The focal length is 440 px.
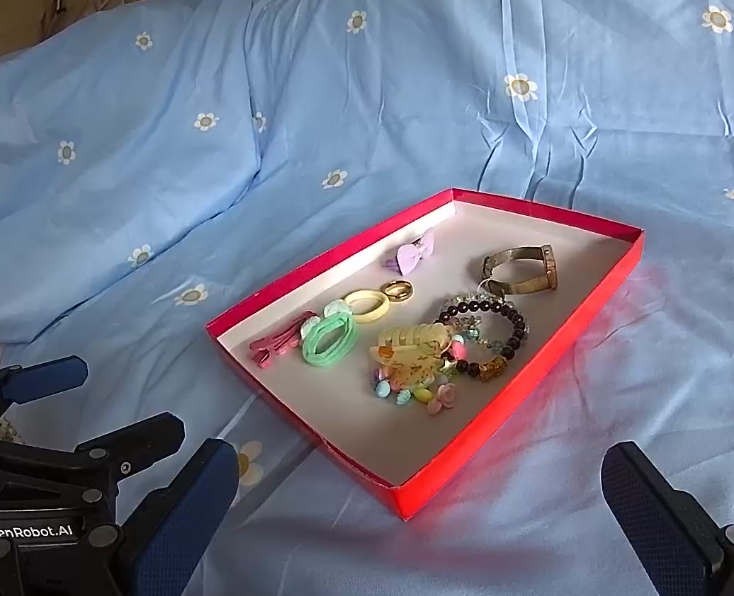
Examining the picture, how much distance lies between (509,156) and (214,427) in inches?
19.03

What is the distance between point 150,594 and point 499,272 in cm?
32.1

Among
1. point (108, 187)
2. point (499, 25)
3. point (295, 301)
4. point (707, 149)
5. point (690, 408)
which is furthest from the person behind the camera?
point (108, 187)

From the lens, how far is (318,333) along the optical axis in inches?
11.84

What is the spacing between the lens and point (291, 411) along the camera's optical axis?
21.7cm

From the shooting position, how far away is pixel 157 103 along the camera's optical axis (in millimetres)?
760

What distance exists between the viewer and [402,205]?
1.830 ft

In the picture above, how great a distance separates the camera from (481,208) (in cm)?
42.1

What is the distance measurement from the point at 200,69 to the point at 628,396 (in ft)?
3.183

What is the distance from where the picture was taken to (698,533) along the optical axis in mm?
55

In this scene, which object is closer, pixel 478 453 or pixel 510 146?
pixel 478 453

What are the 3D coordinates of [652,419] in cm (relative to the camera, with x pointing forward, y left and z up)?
(17.3, -13.7, -5.9)

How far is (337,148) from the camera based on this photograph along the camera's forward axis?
71.9cm

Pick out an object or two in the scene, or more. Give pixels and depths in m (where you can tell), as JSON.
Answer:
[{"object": "dark bead bracelet", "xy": [482, 322]}, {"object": "green hair tie", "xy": [327, 343]}, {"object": "watch", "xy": [521, 270]}, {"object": "gold ring", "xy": [398, 289]}, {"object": "red tray", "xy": [479, 432], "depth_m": 0.190}]

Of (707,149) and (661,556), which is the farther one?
(707,149)

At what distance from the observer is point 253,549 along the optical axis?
0.176m

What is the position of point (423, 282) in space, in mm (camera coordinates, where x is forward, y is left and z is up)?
(350, -45, 12)

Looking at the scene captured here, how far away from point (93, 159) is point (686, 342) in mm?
875
